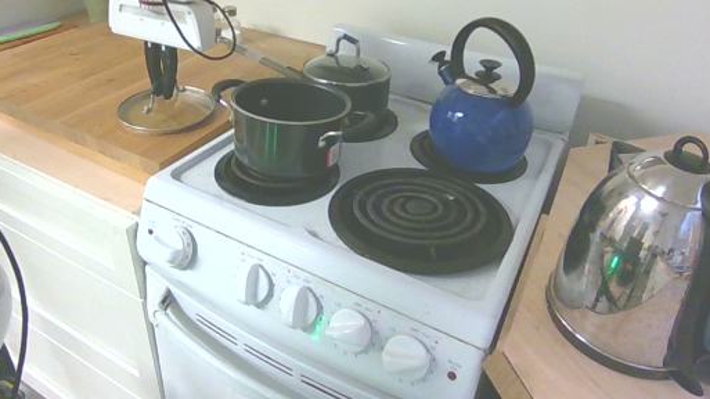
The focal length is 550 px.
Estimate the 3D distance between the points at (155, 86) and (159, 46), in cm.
7.4
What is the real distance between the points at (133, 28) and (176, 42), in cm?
9.1
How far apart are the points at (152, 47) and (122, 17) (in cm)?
7.2
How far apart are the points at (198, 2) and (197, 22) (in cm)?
3.8
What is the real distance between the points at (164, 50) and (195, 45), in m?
0.08
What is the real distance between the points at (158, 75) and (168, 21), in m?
0.11
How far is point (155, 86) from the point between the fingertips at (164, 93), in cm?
2.0
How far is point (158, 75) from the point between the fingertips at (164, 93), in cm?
3.3
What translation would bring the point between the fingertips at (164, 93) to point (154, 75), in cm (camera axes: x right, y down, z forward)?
-1.2, -2.9, -1.9
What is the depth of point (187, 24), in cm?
84.3
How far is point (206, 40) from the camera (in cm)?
85.2
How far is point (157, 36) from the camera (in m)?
0.88
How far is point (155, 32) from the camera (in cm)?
88.1
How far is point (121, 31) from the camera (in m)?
0.92
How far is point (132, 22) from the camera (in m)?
0.90
